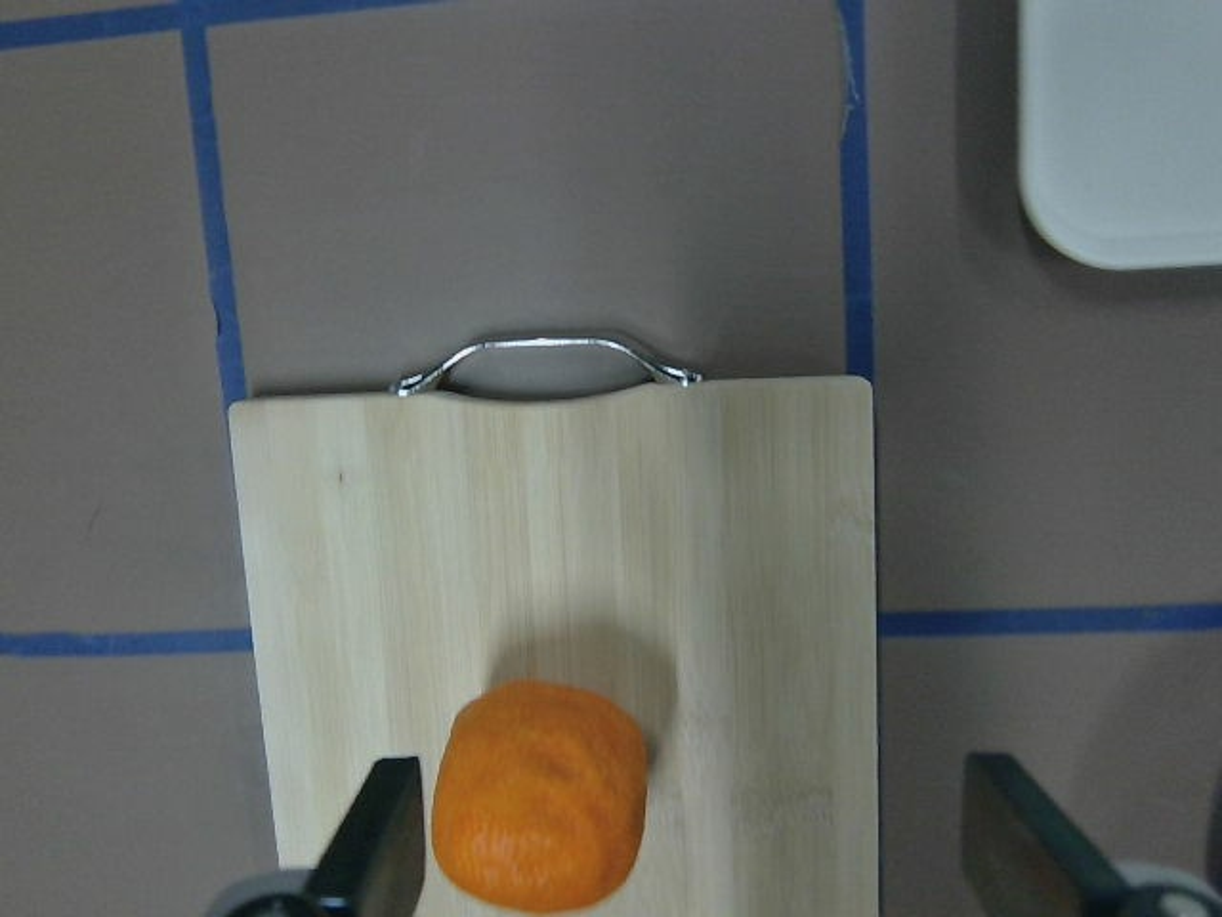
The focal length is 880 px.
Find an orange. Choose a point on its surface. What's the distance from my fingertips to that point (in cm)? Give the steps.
Where the fingertips would meet: pixel (684, 778), depth: about 16.0 cm
Orange: pixel (541, 778), depth: about 27.9 cm
Ahead = object depth - fingertip depth = 27.9 - 16.0 = 11.9 cm
Right of the fingertips: about -3.6 cm
Down from the fingertips: about 4.3 cm
Distance = sqrt(ahead^2 + right^2 + down^2) = sqrt(11.9^2 + (-3.6)^2 + 4.3^2) = 13.2 cm
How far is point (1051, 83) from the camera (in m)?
0.29
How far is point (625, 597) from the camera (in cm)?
31.5
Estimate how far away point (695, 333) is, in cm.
32.0
